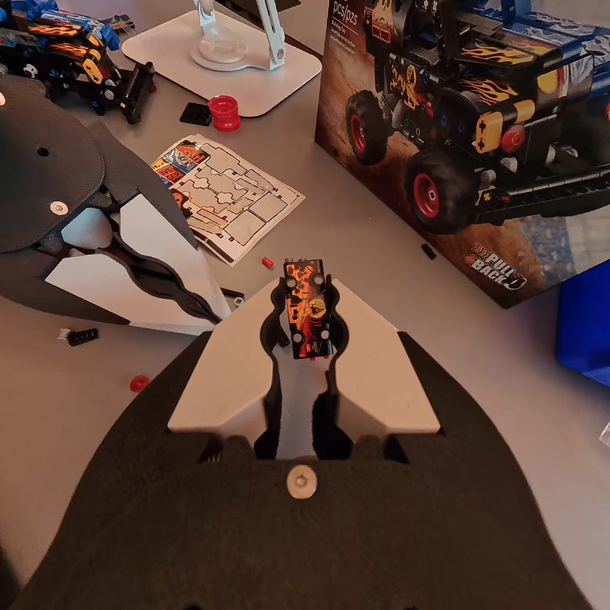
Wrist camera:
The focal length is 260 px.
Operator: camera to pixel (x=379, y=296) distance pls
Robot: 218 millimetres or so.
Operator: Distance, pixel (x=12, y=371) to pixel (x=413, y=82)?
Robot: Roughly 339 millimetres in a straight line.
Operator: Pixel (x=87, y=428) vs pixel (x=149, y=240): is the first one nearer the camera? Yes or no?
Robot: no
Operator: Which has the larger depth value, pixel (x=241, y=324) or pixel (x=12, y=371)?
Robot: Farther: pixel (x=12, y=371)
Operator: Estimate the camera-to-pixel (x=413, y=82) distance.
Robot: Somewhere near 178 millimetres.
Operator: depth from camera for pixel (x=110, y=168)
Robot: I'd say 128 millimetres.
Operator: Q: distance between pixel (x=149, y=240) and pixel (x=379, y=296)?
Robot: ~171 millimetres
